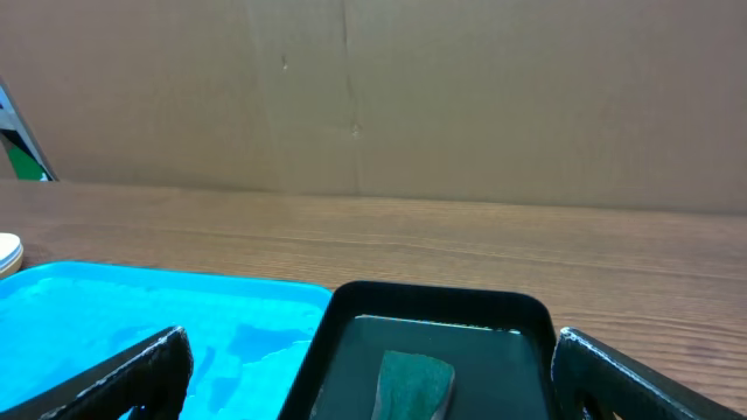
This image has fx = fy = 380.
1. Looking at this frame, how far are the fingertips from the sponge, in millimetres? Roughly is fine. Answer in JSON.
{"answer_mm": 201}
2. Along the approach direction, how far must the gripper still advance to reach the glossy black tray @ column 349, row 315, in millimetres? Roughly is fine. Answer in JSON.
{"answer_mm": 218}
